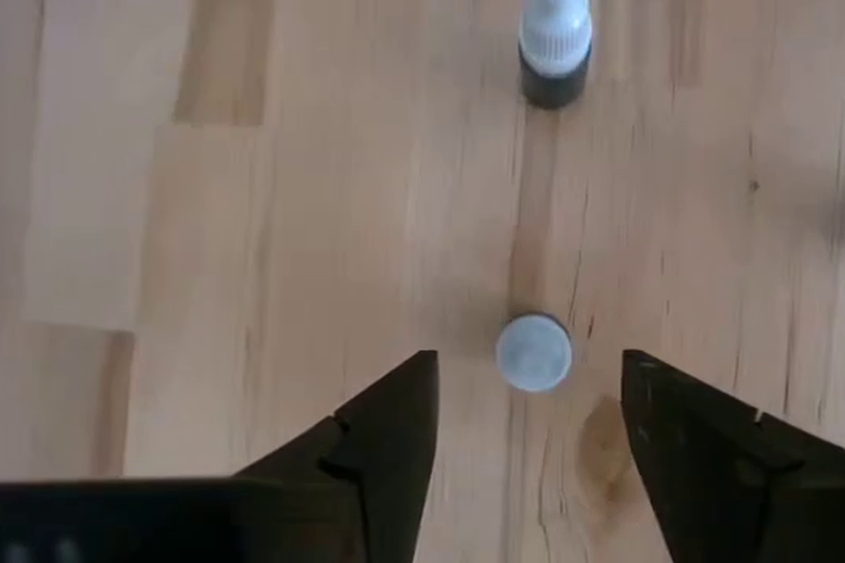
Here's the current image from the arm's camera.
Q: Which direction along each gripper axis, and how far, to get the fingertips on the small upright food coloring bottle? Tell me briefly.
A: 0.1 centimetres right, 0.2 centimetres up and 0.4 centimetres forward in the hand's frame.
